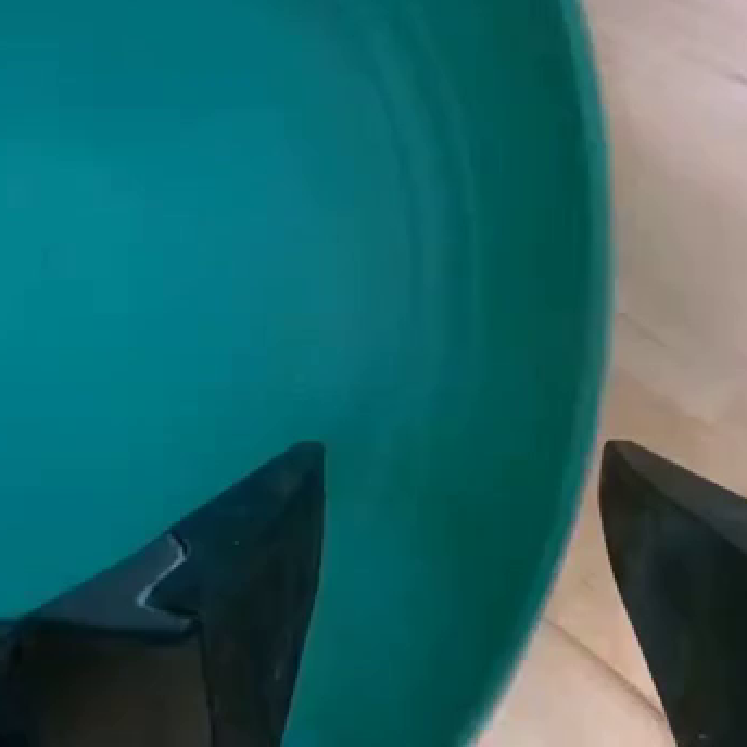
**Question:** In the end effector frame, what up/down move lines me up with the teal plate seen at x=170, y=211?
[1] up by 1.2 inches
[2] down by 1.2 inches
**Answer:** [1]

